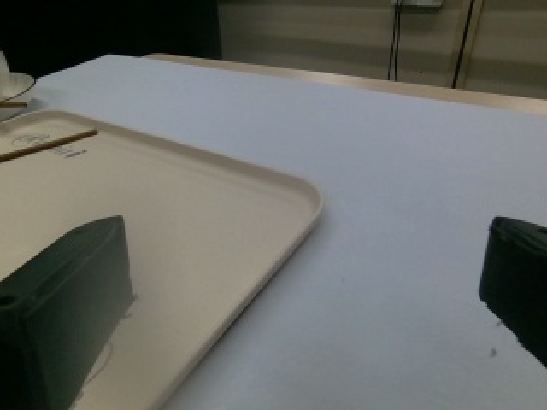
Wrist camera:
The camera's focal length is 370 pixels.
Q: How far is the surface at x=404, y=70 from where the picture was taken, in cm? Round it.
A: Maybe 147 centimetres.
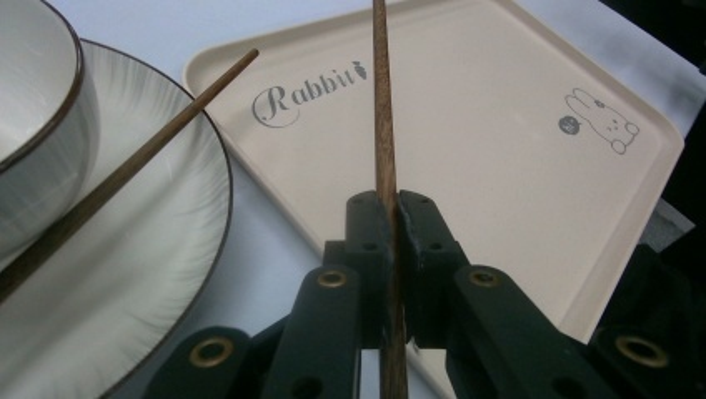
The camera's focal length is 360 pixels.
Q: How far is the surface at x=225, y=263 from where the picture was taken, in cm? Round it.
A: Maybe 17 centimetres.
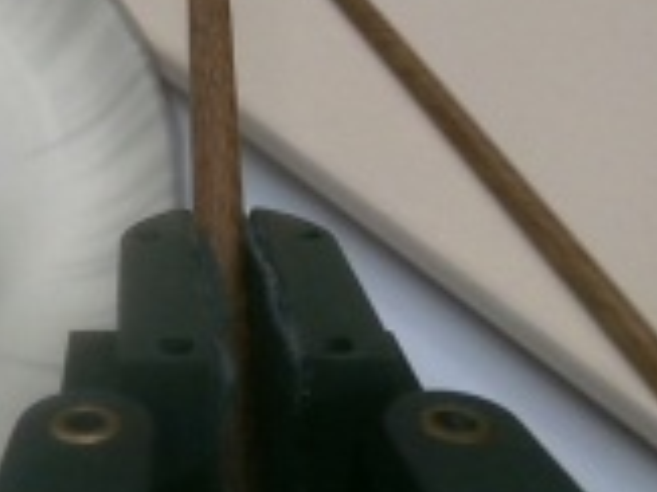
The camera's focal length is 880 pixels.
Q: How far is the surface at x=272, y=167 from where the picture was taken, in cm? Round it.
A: Maybe 20 centimetres.
